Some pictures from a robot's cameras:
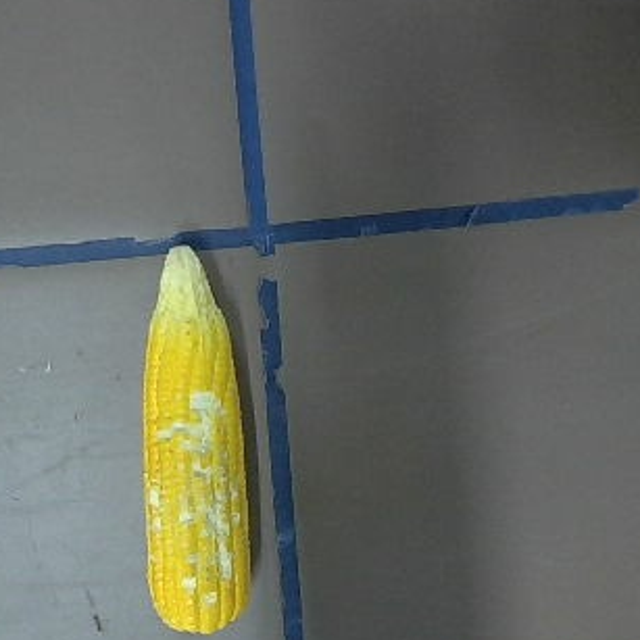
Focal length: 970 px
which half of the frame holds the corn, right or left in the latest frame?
left
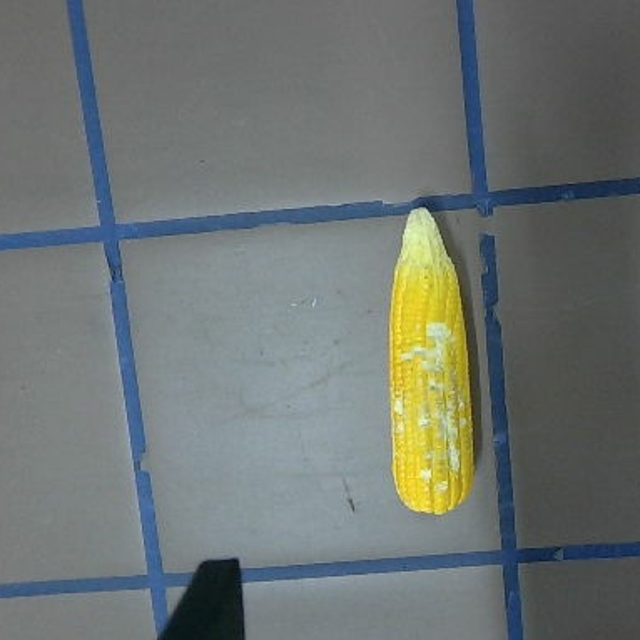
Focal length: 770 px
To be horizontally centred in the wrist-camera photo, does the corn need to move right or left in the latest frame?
left
